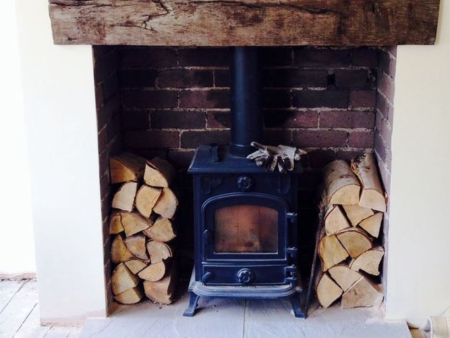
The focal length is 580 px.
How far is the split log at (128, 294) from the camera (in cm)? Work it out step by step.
Edge pixels: (115, 301), (142, 293)
Physical span ≈ 11.9 cm
Apparent span = √((142 - 115)² + (301 - 293)²) = 28 px
Distance = focal length · physical span / apparent span = 580 · 11.9 / 28 = 246.5 cm
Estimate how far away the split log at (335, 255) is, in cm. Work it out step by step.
Edge pixels: (322, 237), (336, 265)
Physical span ≈ 13.0 cm
Apparent span = √((336 - 322)² + (265 - 237)²) = 31 px
Distance = focal length · physical span / apparent span = 580 · 13.0 / 31 = 243.2 cm
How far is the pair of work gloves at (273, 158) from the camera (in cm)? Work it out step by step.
Edge pixels: (248, 154), (300, 160)
Physical span ≈ 20.9 cm
Apparent span = √((300 - 248)² + (160 - 154)²) = 52 px
Distance = focal length · physical span / apparent span = 580 · 20.9 / 52 = 233.1 cm
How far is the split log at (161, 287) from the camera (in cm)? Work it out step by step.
Edge pixels: (169, 273), (169, 305)
Physical span ≈ 13.4 cm
Apparent span = 305 - 273 = 32 px
Distance = focal length · physical span / apparent span = 580 · 13.4 / 32 = 242.9 cm
